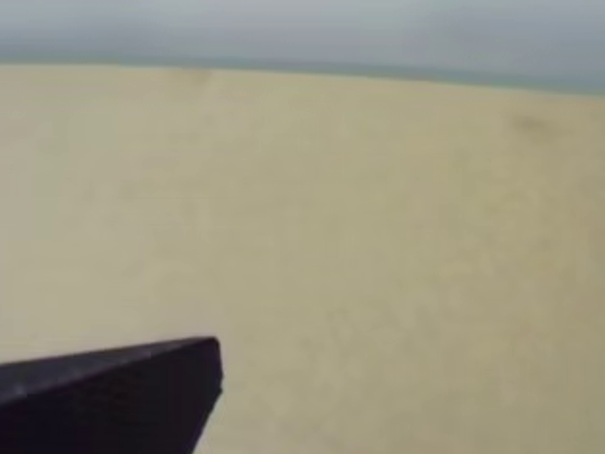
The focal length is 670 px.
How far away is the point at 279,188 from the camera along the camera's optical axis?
0.49m

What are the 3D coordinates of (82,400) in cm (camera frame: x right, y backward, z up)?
(-2.7, -7.4, -2.0)

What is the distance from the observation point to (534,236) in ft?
1.39

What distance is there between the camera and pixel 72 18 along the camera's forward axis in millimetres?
652

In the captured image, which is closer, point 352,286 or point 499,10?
point 352,286

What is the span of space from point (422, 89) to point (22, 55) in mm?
481

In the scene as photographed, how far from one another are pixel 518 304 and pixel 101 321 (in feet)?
0.93

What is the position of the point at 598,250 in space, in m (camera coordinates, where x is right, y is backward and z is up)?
(0.193, -0.407, -0.017)

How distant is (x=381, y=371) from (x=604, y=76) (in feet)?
1.14

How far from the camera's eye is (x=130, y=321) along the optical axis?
45.1 cm

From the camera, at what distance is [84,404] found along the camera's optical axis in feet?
0.24

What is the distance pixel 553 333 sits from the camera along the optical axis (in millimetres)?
382

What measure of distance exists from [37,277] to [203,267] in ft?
0.47

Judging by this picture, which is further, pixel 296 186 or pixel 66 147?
pixel 66 147

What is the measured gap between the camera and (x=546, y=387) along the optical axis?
363 millimetres

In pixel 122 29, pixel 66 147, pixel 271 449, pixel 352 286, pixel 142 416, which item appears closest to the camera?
pixel 142 416

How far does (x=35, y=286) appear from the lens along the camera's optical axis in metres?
0.49

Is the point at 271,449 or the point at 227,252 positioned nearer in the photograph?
the point at 271,449

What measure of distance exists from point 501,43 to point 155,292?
35.5 cm

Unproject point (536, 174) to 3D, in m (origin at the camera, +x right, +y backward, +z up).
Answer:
(0.166, -0.453, 0.037)

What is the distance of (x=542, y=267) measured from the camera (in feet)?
1.34

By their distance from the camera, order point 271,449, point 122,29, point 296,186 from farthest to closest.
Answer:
1. point 122,29
2. point 296,186
3. point 271,449

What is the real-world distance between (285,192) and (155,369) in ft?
1.32
